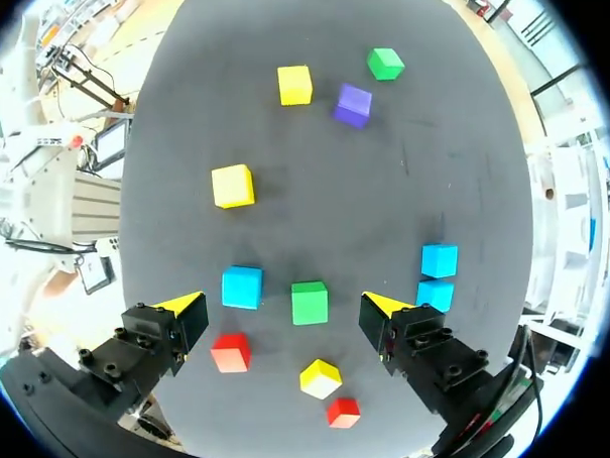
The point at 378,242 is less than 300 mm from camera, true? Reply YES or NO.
YES
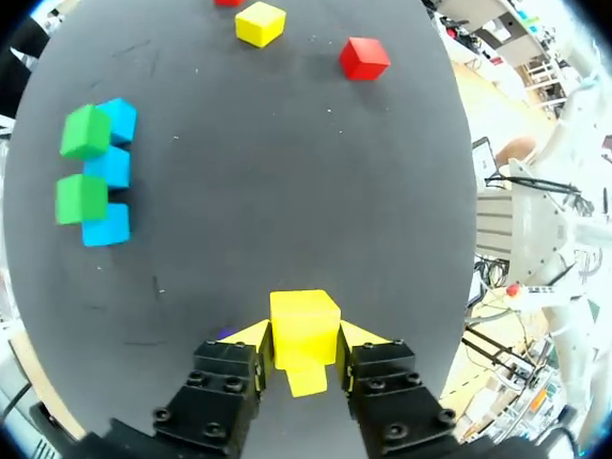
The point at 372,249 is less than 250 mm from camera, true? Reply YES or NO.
YES
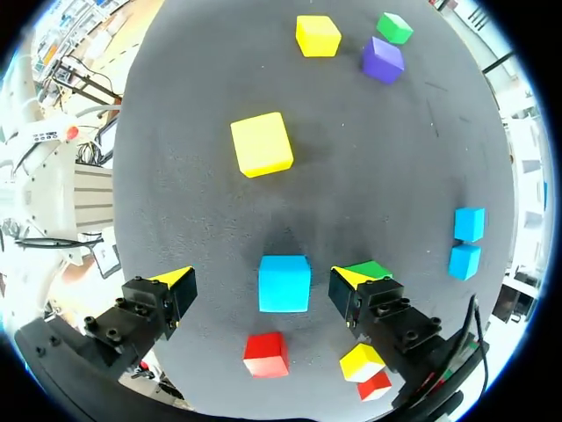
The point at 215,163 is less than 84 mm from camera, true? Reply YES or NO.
NO
